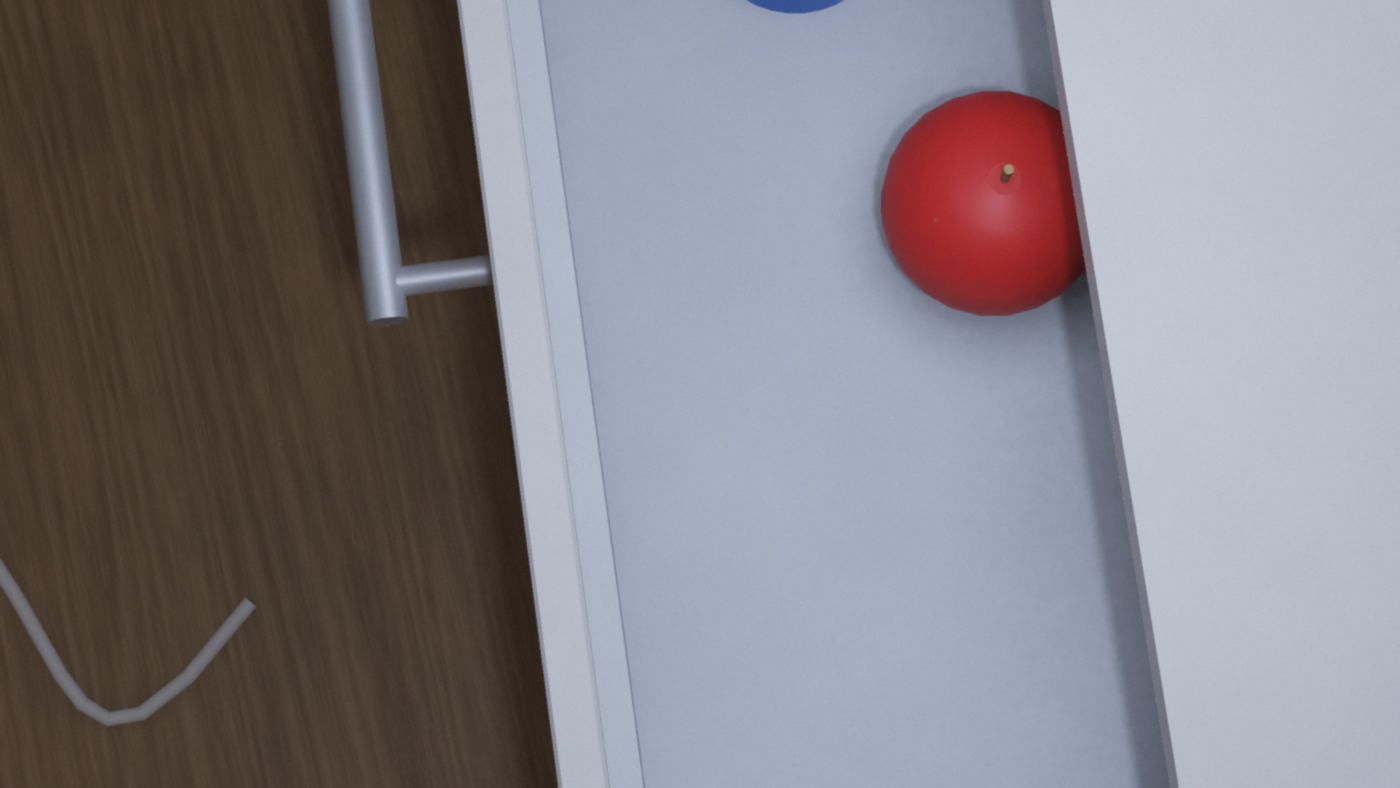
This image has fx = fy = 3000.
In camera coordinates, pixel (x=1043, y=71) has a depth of 833 millimeters.
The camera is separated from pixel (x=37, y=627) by 1120 millimeters.
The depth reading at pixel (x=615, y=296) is 822 millimeters.
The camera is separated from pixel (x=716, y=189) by 827 millimeters.
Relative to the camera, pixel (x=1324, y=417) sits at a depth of 717 millimeters.
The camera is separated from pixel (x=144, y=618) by 1126 millimeters.
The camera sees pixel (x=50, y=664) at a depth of 1118 millimeters.
